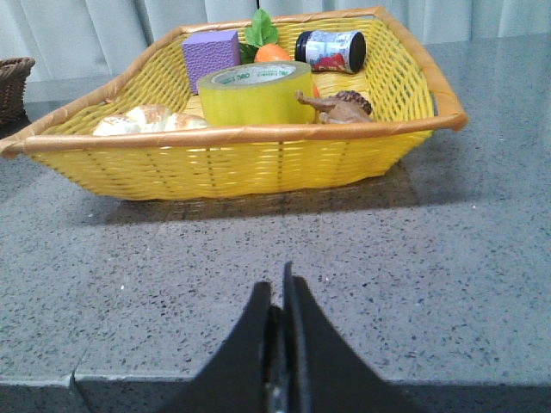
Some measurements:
What's the overall length of the dark printed can? (in inches) Answer: About 3.5 in
Which object, the purple block or the roll, has more distance to the camera? Answer: The purple block
